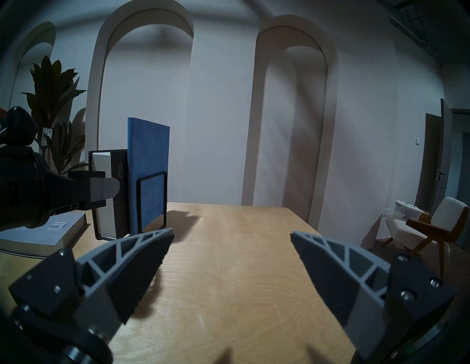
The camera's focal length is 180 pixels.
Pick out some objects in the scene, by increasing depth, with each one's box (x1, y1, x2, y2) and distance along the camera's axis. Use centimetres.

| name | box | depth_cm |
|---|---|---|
| black and white book | [89, 149, 130, 240] | 27.6 |
| blue book | [127, 117, 170, 234] | 33.4 |

